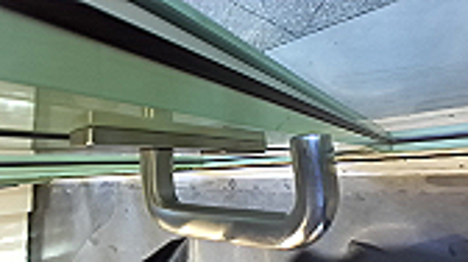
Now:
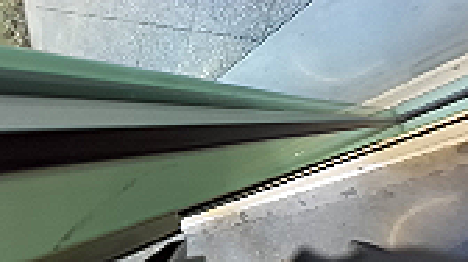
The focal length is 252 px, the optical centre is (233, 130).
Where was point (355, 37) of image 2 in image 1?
[382, 65]
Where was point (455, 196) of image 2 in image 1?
[410, 214]
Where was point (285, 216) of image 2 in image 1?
[269, 193]
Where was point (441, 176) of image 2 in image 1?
[406, 195]
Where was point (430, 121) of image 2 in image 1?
[415, 150]
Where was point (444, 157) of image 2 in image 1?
[414, 182]
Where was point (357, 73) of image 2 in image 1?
[373, 94]
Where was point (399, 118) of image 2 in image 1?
[392, 140]
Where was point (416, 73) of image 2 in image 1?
[419, 110]
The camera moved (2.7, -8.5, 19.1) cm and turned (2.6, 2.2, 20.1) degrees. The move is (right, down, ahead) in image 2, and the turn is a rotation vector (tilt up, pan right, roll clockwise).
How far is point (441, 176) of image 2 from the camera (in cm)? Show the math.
Match in image 1: (406, 195)
Lens distortion: small
With the camera's turn undone = (406, 195) rotated by (-2.6, -2.2, -20.1) degrees = (407, 144)
Disparity in x = 407 - 441 = -34 px
Pixels from centre = 407 - 233 = 174 px
Depth = (focal length · move right - pixels from centre · move ahead) / disparity = (252 · 2.7 - 174 · 19.1) / (-34) = (680.4 - 3323.4) / (-34) = -2643 / (-34) = 77.7 cm
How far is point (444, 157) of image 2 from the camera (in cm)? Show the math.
Match in image 1: (414, 182)
Lens distortion: small
With the camera's turn undone = (414, 182) rotated by (-2.6, -2.2, -20.1) degrees = (409, 130)
Disparity in x = 409 - 444 = -35 px
Pixels from centre = 409 - 233 = 176 px
Depth = (focal length · move right - pixels from centre · move ahead) / disparity = (252 · 2.7 - 176 · 19.1) / (-35) = (680.4 - 3361.6) / (-35) = -2681.2 / (-35) = 76.6 cm
